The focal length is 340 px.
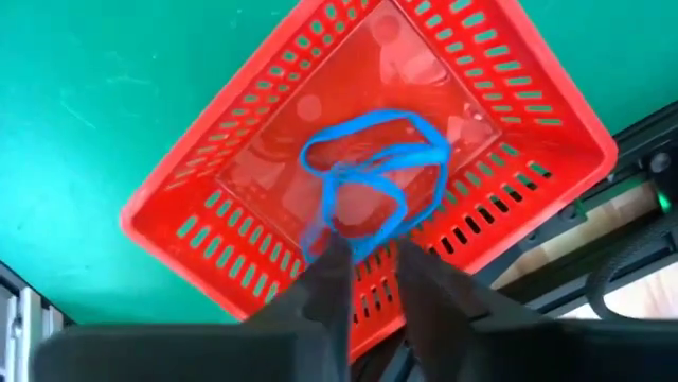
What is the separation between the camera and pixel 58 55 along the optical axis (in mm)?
164

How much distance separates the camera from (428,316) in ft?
0.27

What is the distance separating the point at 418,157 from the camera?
17.3cm

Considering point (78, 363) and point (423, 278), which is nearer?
point (78, 363)

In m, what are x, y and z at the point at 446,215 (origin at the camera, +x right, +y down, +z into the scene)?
(0.051, 0.011, 0.169)

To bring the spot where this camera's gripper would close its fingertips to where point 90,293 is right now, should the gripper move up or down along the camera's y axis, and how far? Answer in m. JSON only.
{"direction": "down", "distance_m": 0.045}

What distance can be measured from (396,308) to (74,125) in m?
0.19

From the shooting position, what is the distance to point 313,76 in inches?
6.43

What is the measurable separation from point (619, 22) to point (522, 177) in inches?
3.40

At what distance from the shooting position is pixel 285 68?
14.0 cm

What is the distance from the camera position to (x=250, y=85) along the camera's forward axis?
11.4 cm

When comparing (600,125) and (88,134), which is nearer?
(600,125)

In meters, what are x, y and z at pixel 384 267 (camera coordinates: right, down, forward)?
(0.021, 0.039, 0.179)

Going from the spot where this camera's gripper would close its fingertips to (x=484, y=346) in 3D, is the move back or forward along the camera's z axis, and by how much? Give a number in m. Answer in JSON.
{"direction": "back", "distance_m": 0.051}

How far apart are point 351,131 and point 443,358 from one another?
0.12m

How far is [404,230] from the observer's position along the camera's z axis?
184mm

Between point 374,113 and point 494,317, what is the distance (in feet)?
0.41

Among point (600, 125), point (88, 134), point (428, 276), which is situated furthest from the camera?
point (88, 134)

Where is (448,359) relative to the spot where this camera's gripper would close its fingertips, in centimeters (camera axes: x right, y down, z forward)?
(1.2, 1.6, -3.7)

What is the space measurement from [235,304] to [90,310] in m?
0.14

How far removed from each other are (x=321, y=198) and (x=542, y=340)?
0.15 m

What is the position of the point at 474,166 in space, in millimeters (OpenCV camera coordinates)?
(66, -13, 173)

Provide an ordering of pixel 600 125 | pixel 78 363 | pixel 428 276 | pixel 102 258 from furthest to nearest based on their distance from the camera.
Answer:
pixel 102 258
pixel 600 125
pixel 428 276
pixel 78 363

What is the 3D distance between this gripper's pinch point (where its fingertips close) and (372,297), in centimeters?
6.9

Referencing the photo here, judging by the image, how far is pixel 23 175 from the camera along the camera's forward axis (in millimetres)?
187

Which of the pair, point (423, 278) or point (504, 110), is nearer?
point (423, 278)

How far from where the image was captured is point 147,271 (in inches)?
8.19
